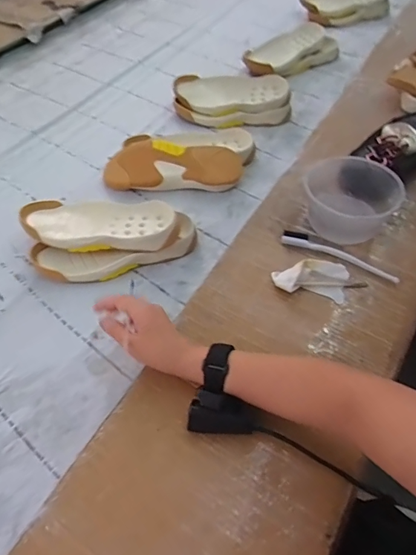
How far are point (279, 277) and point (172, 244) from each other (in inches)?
6.93

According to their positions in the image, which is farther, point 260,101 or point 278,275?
point 260,101

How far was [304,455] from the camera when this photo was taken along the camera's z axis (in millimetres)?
457

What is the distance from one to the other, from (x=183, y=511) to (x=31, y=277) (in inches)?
15.82

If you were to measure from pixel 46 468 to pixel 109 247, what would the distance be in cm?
30.4

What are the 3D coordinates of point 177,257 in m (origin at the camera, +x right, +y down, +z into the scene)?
(-0.049, -0.032, 0.674)

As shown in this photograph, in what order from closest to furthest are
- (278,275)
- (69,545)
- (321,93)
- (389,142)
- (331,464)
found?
(69,545), (331,464), (278,275), (389,142), (321,93)

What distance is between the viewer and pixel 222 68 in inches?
42.68

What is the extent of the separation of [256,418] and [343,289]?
228 millimetres

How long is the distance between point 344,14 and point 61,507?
1.394m

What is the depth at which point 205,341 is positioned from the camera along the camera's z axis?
0.540m

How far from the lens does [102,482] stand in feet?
1.442

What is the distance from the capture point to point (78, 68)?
1030mm

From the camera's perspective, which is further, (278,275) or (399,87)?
(399,87)

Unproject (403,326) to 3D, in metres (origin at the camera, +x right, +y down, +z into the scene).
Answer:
(0.254, 0.063, 0.565)

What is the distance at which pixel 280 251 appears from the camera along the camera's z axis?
63.7cm

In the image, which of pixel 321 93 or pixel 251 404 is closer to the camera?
pixel 251 404

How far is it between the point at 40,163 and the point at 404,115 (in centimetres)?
73.1

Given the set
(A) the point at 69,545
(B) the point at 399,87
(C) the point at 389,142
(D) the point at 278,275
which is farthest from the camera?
(B) the point at 399,87

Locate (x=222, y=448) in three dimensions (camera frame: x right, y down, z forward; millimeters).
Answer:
(15, 183, 463)

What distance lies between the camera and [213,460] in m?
0.457

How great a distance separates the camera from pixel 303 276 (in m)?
0.589

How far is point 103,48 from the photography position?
1.130 metres
